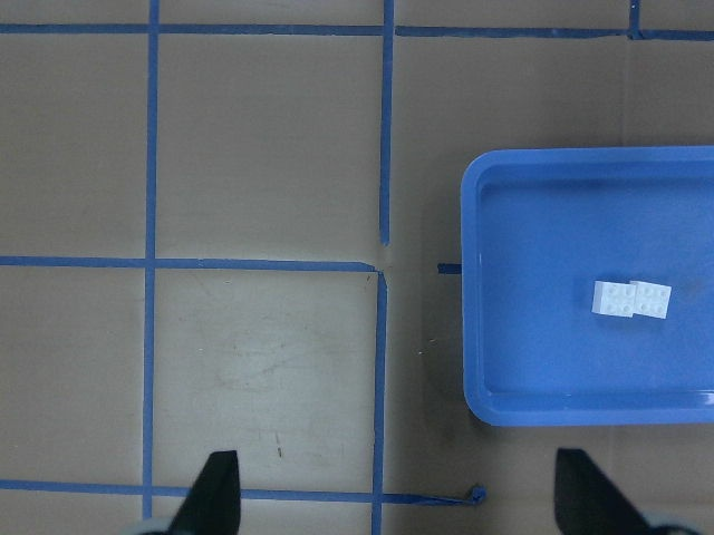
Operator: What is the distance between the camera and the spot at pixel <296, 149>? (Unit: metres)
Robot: I'd say 0.535 meters.
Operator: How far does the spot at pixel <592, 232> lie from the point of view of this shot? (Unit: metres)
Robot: The camera is 0.526 meters from the spot at pixel <592, 232>.
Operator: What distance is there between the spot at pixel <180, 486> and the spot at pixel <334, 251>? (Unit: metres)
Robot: About 0.298 meters, straight-line.
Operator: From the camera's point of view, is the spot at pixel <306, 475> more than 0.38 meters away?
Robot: yep
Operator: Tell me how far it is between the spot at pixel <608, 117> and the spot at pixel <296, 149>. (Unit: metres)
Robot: Best guess: 0.320 meters.
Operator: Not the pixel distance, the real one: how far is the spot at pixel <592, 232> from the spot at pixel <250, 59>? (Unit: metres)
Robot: Estimated: 0.393 meters.
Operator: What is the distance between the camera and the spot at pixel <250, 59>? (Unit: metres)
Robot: 0.534 meters, roughly.
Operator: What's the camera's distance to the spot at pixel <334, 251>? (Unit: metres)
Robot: I'd estimate 0.536 meters.
